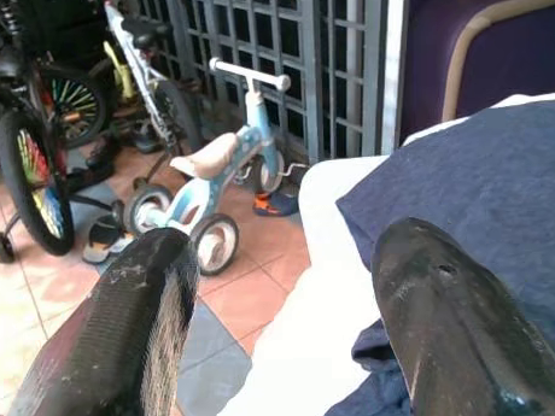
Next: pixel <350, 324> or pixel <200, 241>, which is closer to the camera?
Pixel <350, 324>

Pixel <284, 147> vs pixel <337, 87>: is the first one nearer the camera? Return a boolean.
False

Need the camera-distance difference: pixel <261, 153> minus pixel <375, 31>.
0.32 meters

